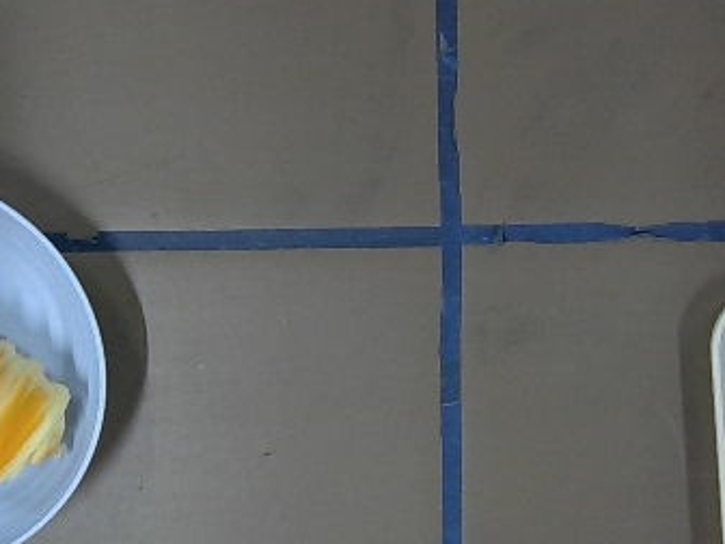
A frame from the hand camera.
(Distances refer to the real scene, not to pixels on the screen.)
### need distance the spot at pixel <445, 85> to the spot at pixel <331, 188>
About 7.5 cm.

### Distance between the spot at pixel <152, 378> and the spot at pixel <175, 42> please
About 16.9 cm.

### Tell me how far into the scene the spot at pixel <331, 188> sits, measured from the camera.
About 49.3 cm.

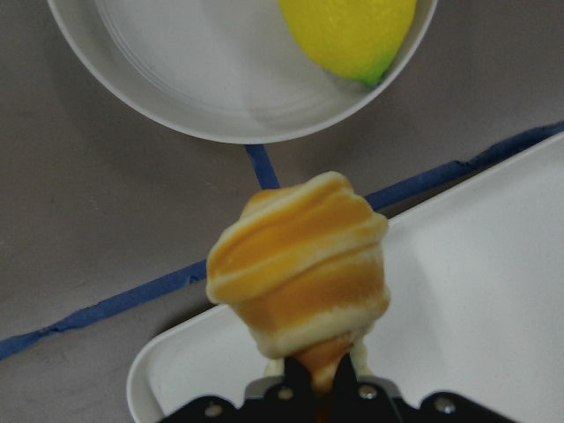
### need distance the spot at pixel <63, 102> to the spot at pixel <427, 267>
About 22.3 cm.

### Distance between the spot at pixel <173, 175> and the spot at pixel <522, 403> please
About 24.3 cm.

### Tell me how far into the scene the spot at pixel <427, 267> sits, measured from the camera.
About 23.3 cm.

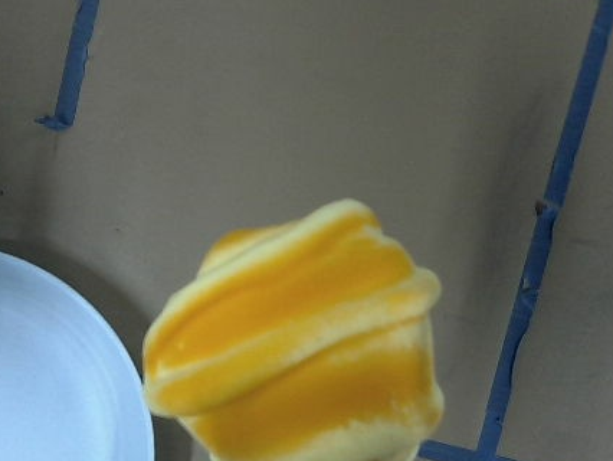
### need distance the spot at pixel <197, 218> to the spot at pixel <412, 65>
About 12.9 cm.

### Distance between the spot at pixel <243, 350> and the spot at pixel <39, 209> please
About 23.8 cm.

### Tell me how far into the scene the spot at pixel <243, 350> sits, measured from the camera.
About 12.9 cm.

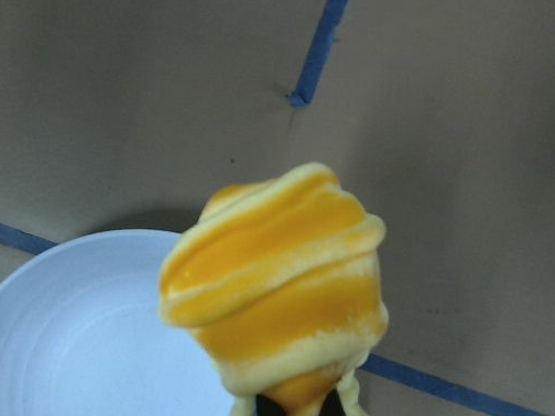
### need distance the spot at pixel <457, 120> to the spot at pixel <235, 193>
About 16.3 cm.

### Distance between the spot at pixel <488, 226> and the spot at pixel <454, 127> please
About 5.5 cm.

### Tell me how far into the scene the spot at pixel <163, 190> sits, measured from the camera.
About 26.7 cm.

